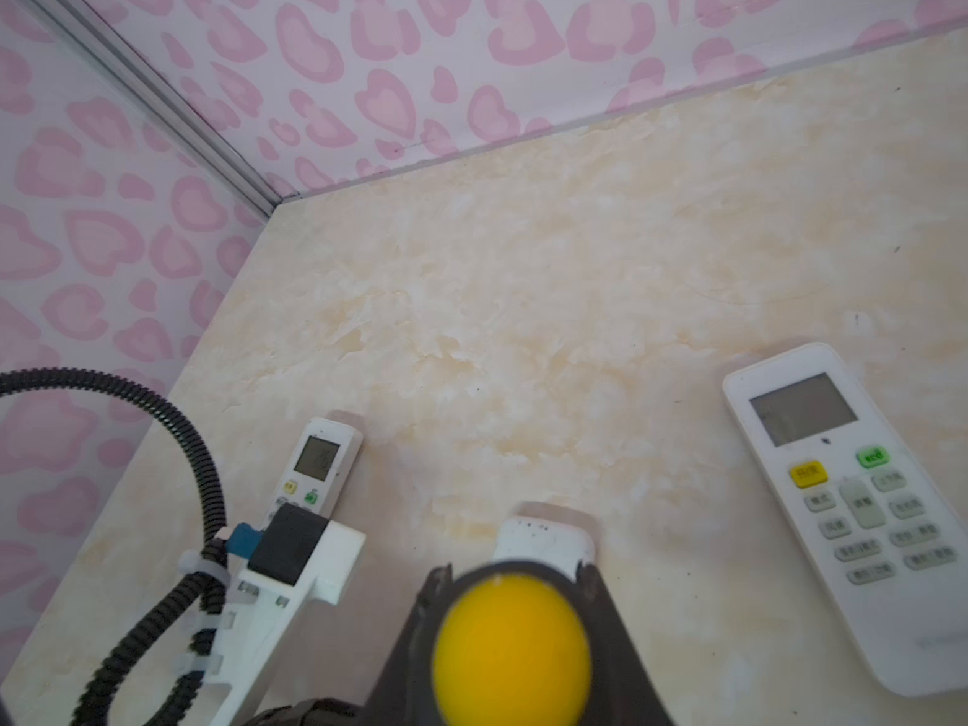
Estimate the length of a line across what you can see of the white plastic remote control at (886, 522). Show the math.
True size ≈ 5.7 cm
Opposite edges: (818, 574), (934, 487)
Size in pixels = √((934 − 818)² + (574 − 487)²) = 145 px
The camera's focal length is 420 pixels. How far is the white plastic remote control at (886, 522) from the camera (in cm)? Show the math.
Depth = focal length × true size ÷ size in pixels = 420 × 5.7 ÷ 145 = 16.5 cm
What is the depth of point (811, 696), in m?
0.168
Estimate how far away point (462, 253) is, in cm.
38.4
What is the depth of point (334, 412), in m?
0.359
